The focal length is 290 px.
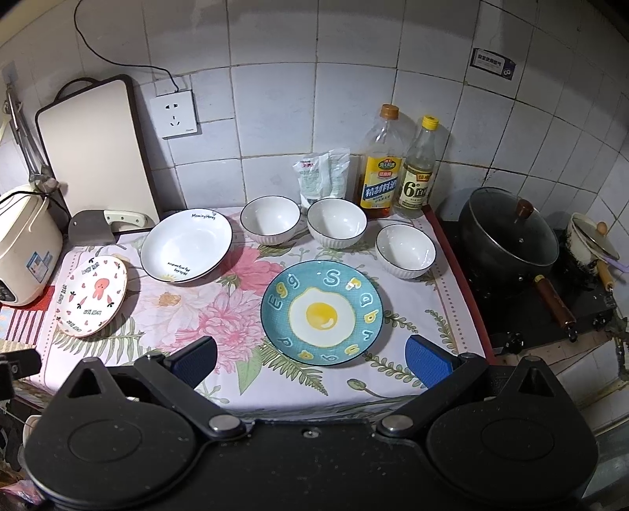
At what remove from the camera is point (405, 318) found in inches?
19.76

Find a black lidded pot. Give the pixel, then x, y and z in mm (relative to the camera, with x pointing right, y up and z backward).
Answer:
(509, 236), at (453, 83, -550)

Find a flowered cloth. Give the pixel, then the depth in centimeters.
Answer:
(220, 315), 49.4 centimeters

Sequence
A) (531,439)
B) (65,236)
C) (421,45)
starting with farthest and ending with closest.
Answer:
(65,236) → (421,45) → (531,439)

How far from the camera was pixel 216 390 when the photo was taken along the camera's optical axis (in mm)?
411

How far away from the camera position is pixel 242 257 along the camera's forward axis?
57.5 cm

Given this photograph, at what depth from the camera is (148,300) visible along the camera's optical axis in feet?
1.654

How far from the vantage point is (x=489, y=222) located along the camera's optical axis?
60.1cm

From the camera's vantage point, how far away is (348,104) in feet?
1.629

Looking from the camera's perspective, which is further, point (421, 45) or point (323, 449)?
point (421, 45)

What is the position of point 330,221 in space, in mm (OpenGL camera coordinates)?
(41, 109, -609)

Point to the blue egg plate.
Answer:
(322, 313)

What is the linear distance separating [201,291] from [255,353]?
0.164 m

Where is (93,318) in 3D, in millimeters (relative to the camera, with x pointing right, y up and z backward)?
(-438, -91, -467)

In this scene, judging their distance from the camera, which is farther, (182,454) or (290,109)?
(290,109)

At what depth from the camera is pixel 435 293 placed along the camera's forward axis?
536 mm

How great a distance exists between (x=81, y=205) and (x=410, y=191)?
0.778 meters

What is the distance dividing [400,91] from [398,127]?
0.076m

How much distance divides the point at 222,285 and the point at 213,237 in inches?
5.03

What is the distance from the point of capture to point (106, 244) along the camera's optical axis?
0.585m
